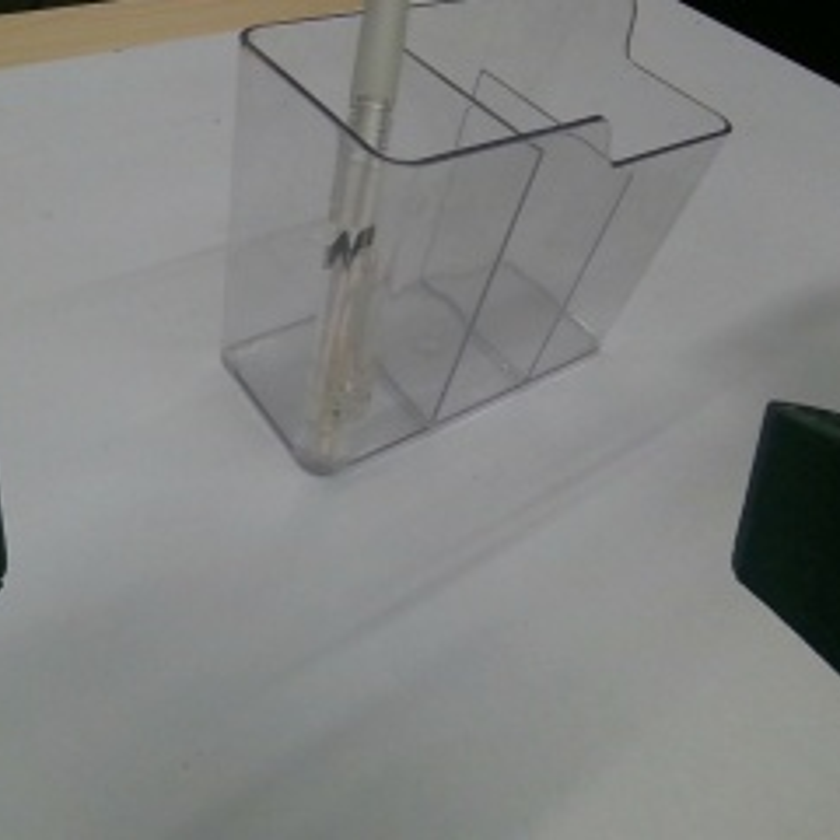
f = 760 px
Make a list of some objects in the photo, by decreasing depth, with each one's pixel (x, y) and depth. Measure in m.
1. white pen: [341, 386], 0.196 m
2. clear plastic pen holder: [509, 239], 0.180 m

